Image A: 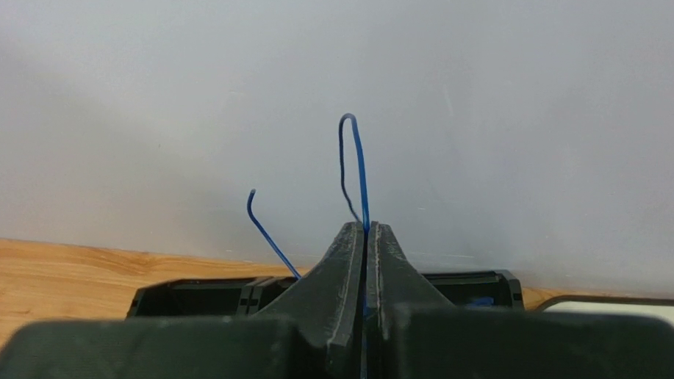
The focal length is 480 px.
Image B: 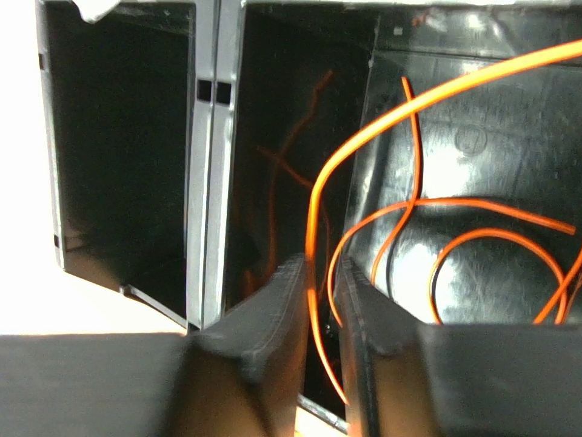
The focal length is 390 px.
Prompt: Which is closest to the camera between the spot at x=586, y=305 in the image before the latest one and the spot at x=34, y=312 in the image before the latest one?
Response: The spot at x=586, y=305 in the image before the latest one.

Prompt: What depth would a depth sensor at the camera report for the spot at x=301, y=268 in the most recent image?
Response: Approximately 12.6 cm.

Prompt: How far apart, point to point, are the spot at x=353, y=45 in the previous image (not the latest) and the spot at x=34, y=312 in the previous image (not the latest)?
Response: Approximately 52.5 cm.

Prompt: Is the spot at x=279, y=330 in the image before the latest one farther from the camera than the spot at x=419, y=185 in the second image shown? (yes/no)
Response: No.

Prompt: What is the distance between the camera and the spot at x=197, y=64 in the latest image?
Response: Approximately 11.6 cm.

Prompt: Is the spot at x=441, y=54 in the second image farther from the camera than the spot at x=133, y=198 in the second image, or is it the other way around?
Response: The spot at x=133, y=198 in the second image.

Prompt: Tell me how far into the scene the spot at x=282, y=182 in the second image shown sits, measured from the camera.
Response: Approximately 14.2 cm.

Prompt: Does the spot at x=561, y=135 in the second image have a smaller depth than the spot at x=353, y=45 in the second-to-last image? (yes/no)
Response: Yes.

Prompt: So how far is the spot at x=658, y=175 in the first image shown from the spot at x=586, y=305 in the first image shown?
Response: Approximately 17.2 cm.

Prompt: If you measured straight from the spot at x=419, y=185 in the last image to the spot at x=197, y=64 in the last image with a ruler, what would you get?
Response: Approximately 10.0 cm.

